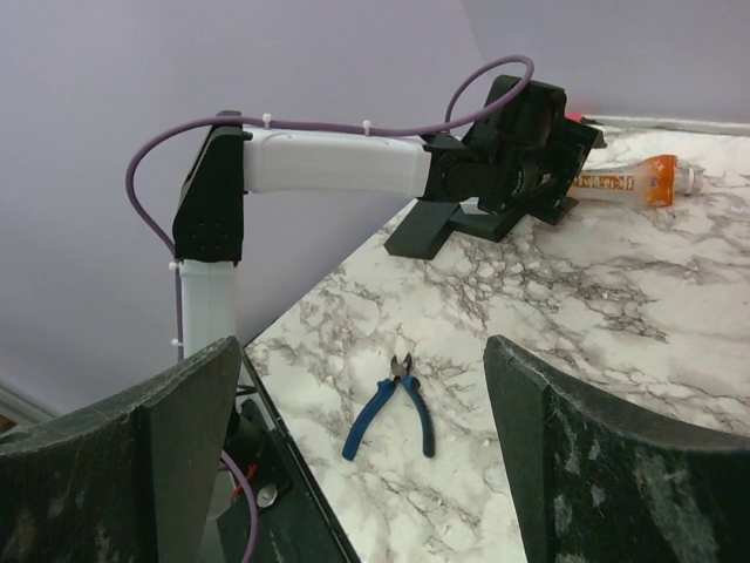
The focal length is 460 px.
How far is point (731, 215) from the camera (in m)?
0.526
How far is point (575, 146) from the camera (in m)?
0.544
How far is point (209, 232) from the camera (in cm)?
41.9
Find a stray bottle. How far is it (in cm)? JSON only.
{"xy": [649, 182], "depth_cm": 56.8}
